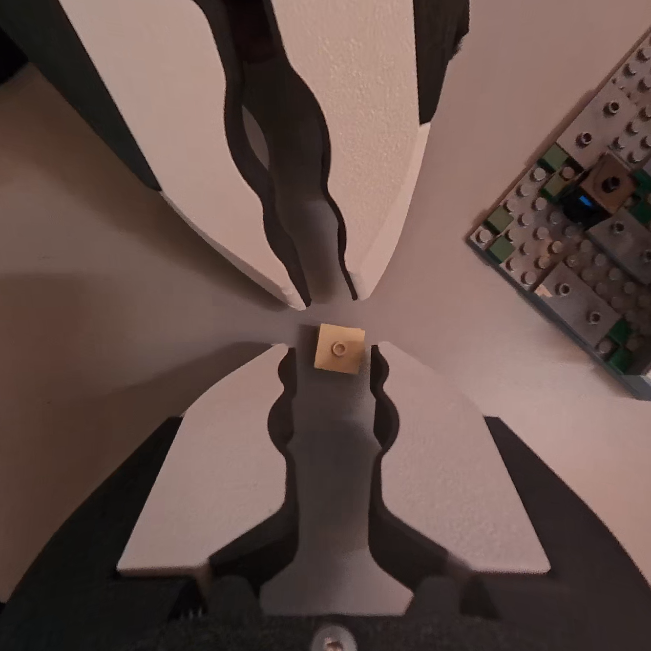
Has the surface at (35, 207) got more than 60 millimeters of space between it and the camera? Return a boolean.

true

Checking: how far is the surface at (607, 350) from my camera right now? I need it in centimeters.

approximately 15.1 centimeters

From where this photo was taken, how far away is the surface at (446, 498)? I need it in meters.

approximately 0.070 meters

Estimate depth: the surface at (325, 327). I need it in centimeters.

approximately 14.2 centimeters

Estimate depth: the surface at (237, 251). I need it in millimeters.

approximately 117 millimeters

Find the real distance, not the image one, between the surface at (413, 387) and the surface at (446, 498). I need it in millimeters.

approximately 37 millimeters

